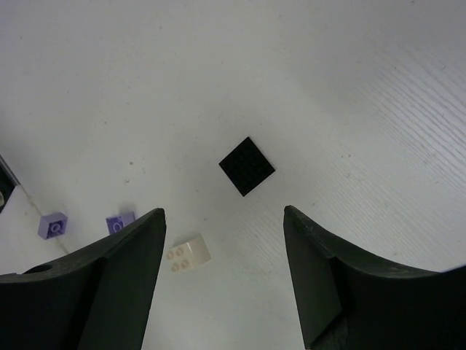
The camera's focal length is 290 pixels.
### Does the width of the black square exceed 2.7 cm?
yes

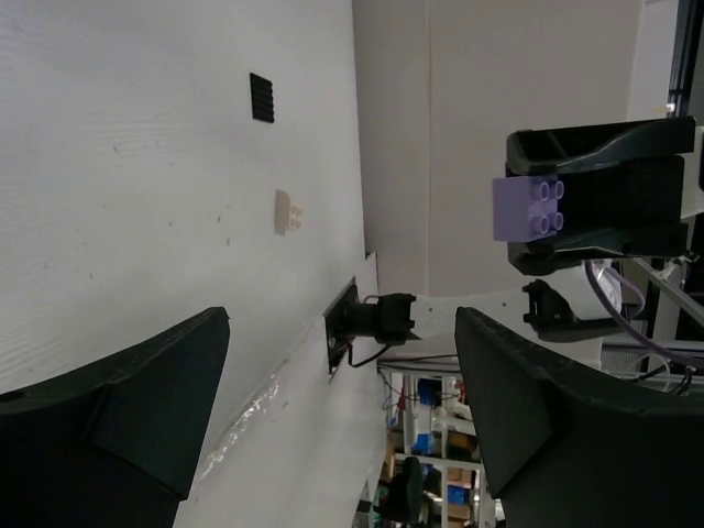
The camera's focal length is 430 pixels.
### Does the width of the lilac purple lego exceed 5.4 cm?
no

